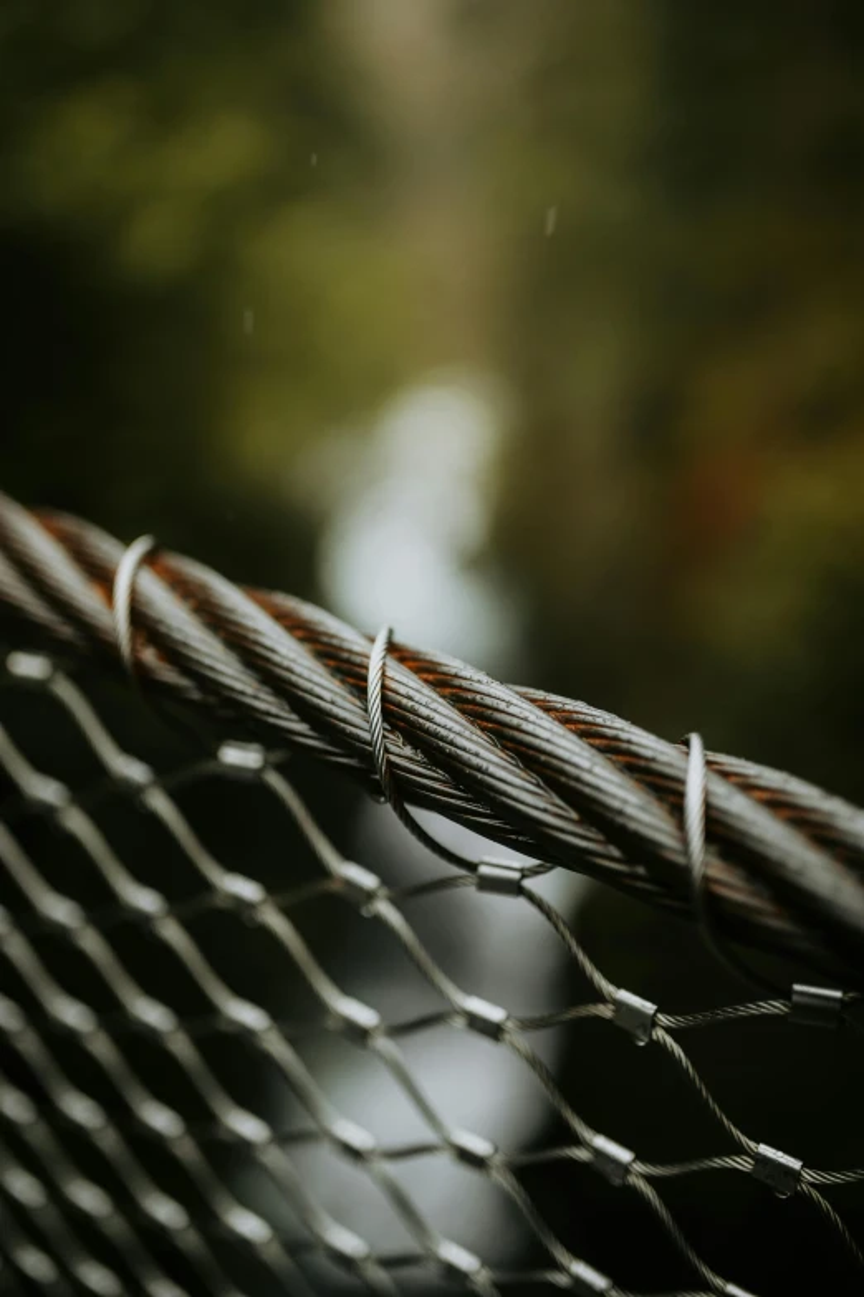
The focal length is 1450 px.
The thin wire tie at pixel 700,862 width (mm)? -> Approximately 3 mm
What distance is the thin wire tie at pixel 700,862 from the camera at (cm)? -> Approximately 28.7 cm
